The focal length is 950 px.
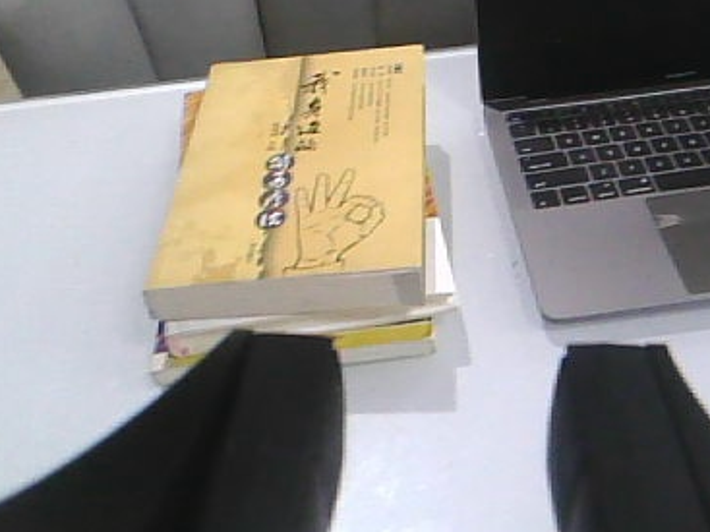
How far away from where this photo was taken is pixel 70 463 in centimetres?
8.8

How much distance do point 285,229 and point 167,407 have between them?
42.3 centimetres

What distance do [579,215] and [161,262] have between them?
0.250m

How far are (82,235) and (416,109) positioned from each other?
0.766 feet

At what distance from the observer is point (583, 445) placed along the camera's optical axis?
9.4 centimetres

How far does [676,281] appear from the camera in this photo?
531 mm

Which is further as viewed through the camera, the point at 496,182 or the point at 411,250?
the point at 496,182

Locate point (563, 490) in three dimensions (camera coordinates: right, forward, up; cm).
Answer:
(2.2, 10.2, -2.4)

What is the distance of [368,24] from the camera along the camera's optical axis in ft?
3.310

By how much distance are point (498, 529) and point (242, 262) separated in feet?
0.608

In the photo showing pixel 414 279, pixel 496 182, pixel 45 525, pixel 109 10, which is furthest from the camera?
pixel 109 10

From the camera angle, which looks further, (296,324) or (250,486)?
(296,324)

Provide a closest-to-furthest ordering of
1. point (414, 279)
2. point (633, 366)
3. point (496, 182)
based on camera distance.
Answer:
point (633, 366), point (414, 279), point (496, 182)

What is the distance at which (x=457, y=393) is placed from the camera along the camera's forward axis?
510mm

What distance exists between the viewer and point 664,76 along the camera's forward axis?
26.11 inches

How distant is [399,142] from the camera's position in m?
0.556

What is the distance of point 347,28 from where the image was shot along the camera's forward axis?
3.332ft

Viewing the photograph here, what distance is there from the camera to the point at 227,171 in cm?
56.4

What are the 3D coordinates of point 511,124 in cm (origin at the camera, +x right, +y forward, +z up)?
(10.9, 65.1, 9.8)

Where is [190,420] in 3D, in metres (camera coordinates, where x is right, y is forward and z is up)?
(-0.016, 0.096, -0.015)

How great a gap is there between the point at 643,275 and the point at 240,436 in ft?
1.556

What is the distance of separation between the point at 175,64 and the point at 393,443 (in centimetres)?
62.5

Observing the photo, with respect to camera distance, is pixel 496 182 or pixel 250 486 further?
pixel 496 182
